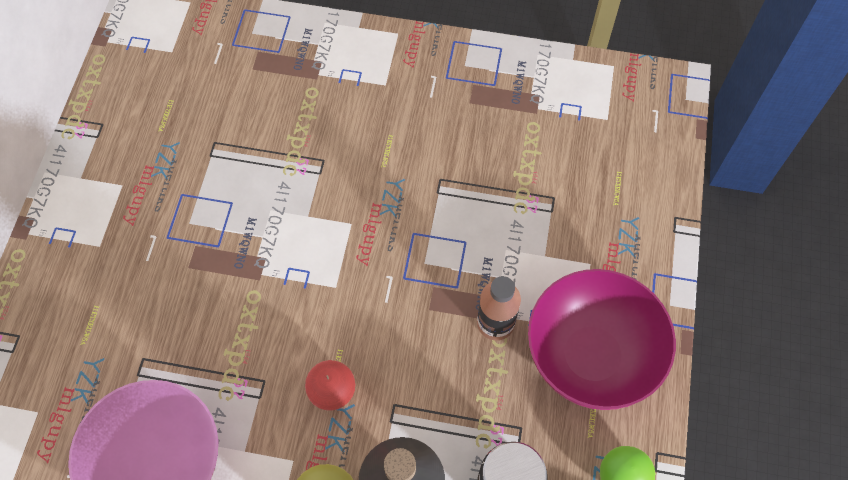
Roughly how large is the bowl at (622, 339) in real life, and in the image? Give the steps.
Actual size ~ 18.5 cm
Endpoints: (529, 339), (675, 339)
Apparent size = 675 - 529 = 146 px
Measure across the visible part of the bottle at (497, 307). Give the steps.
Actual size ~ 4.9 cm
Endpoints: (480, 303), (517, 312)
Apparent size = sqrt((517 - 480)**2 + (312 - 303)**2) = 38 px
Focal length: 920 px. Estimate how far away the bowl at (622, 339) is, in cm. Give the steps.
Depth = focal length * actual size / apparent size = 920 * 18.5 / 146 = 116.6 cm
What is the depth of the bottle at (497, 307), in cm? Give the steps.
Depth = focal length * actual size / apparent size = 920 * 4.9 / 38 = 118.6 cm
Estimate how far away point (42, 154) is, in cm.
135.7
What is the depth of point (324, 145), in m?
1.368
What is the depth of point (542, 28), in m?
2.587
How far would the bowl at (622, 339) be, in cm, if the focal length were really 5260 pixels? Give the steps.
Depth = focal length * actual size / apparent size = 5260 * 18.5 / 146 = 666.5 cm
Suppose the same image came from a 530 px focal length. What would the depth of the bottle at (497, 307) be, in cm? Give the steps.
Depth = focal length * actual size / apparent size = 530 * 4.9 / 38 = 68.3 cm
